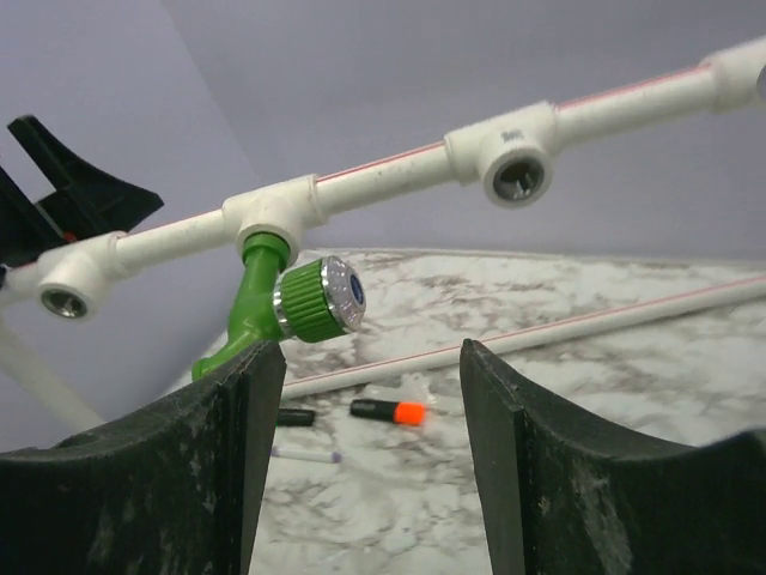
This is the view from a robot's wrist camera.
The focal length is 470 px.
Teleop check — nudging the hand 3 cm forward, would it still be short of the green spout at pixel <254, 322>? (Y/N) Y.
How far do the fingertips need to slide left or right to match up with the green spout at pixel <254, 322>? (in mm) Left 57 mm.
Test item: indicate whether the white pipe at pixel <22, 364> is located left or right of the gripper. Left.
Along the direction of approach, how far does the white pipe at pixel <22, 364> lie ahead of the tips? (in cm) 12.6 cm.
